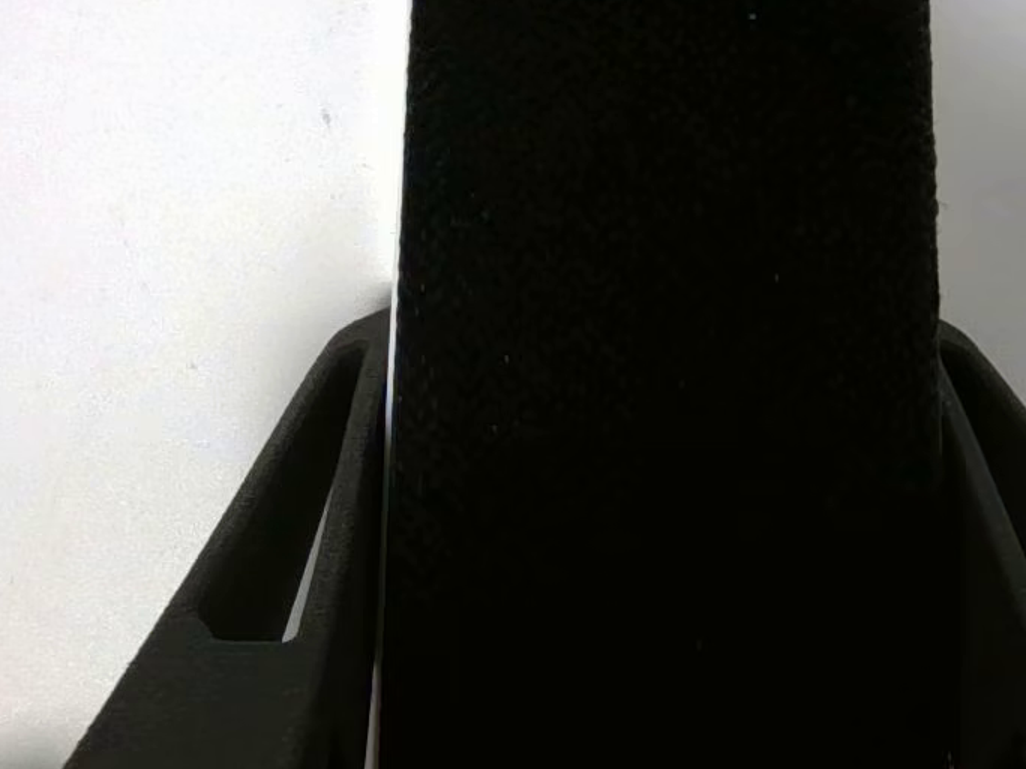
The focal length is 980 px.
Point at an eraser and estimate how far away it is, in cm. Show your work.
Pixel: (666, 291)
Opposite edges: (395, 369), (935, 373)
Size in the image = √((935 - 395)² + (373 - 369)²) = 540 px
Physical size ≈ 5.4 cm
Depth = focal length · physical size / size in the image = 980 · 5.4 / 540 = 9.8 cm
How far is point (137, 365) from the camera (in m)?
0.131
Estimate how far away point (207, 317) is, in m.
0.131
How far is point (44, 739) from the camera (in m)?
0.125
